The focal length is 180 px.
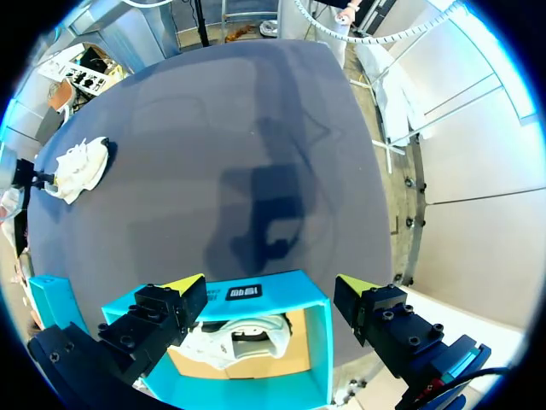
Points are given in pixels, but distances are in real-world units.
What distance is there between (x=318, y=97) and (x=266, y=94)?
0.127 m

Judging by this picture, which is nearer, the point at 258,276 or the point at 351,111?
the point at 258,276

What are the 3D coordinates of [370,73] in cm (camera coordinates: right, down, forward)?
(94.4, -129.1, 116.3)

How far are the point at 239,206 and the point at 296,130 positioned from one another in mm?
200

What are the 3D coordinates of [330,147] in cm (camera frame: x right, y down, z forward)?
(12.8, -13.4, 36.2)

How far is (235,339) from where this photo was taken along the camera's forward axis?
0.266 meters

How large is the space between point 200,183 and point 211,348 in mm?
305

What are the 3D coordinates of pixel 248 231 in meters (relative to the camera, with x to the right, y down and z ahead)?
(-0.044, 0.043, 0.337)

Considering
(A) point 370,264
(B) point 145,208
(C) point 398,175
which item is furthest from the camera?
(C) point 398,175

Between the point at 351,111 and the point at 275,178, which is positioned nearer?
the point at 275,178

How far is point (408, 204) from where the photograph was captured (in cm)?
121.9

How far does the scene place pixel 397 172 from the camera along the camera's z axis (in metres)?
1.232

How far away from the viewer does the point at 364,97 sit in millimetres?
1246

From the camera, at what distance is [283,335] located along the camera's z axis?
0.747 feet

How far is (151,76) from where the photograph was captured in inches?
13.22

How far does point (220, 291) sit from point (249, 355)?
0.407 ft

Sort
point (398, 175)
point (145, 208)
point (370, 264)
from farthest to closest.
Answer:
1. point (398, 175)
2. point (370, 264)
3. point (145, 208)

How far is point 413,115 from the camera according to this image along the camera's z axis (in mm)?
1075

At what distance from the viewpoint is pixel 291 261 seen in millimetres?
340

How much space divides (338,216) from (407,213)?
52.09 inches

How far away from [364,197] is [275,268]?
0.243 metres

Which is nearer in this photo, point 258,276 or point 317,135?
point 258,276

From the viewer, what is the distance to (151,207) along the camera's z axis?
0.322 meters
